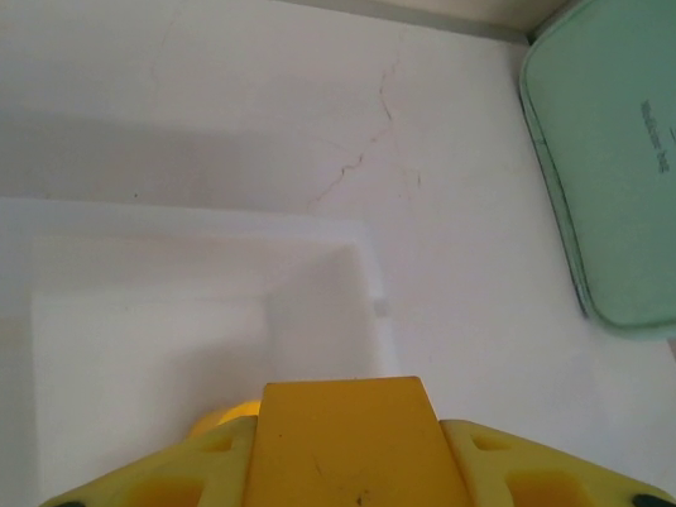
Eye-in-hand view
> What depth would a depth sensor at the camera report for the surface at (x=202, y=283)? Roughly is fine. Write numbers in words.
twenty-one centimetres
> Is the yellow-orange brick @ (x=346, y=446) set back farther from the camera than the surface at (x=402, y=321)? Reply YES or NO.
NO
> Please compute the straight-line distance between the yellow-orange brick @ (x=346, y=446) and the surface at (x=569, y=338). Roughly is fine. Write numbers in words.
thirty-three centimetres
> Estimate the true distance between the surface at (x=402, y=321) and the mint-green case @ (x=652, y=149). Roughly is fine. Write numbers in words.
twenty-one centimetres
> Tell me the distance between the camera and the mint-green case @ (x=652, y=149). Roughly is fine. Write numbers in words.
thirty-three centimetres
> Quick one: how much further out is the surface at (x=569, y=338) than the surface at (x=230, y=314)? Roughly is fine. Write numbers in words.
fourteen centimetres
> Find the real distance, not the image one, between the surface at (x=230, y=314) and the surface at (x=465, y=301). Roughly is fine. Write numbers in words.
sixteen centimetres
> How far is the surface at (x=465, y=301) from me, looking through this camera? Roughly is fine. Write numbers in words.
thirty-two centimetres
